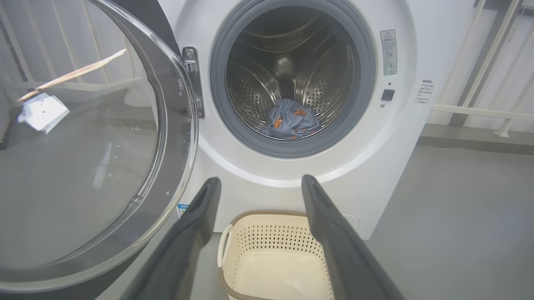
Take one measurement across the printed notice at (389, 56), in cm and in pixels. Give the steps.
Physical size: about 7.8 cm
Endpoints: (387, 30), (391, 74)
Size in the image = sqrt((391 - 387)^2 + (74 - 30)^2) = 44 px
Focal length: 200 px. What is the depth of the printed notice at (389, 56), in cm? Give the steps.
Distance from the camera = focal length * physical size / size in the image = 200 * 7.8 / 44 = 35.5 cm
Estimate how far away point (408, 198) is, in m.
0.796
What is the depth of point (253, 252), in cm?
57.0
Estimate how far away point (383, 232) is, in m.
0.642
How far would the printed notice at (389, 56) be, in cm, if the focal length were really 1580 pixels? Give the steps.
Distance from the camera = focal length * physical size / size in the image = 1580 * 7.8 / 44 = 280.1 cm
